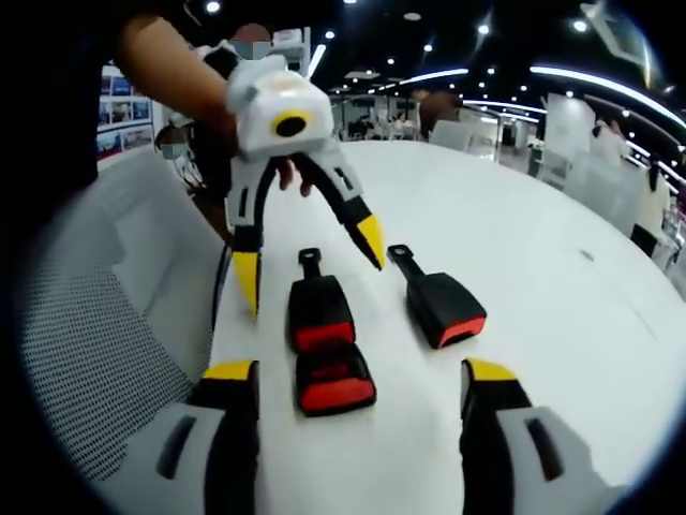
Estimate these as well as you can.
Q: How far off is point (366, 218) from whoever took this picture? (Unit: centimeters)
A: 19.2 centimeters
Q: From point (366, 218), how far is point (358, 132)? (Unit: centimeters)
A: 588.8 centimeters
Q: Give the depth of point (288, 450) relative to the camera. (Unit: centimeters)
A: 10.7 centimeters
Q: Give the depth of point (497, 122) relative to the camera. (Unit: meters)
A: 4.019 meters
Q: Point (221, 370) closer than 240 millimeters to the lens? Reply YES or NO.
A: YES
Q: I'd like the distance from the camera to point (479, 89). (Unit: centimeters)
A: 382.3 centimeters
